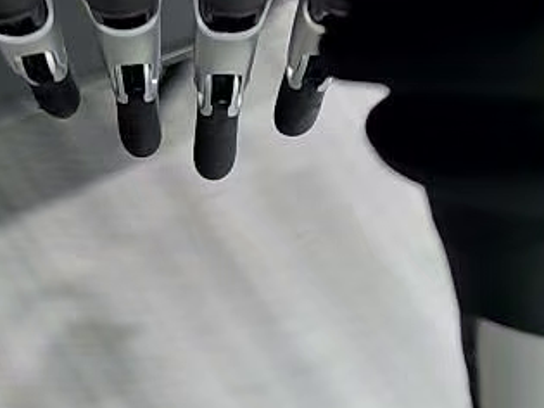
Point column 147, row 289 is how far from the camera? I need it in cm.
65.4 cm
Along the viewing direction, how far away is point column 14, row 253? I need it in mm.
602 mm
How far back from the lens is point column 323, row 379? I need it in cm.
70.9 cm
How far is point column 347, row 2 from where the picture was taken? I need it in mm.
65 mm
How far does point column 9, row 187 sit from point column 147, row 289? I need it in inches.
8.3 in
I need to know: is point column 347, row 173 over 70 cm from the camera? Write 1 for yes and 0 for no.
1
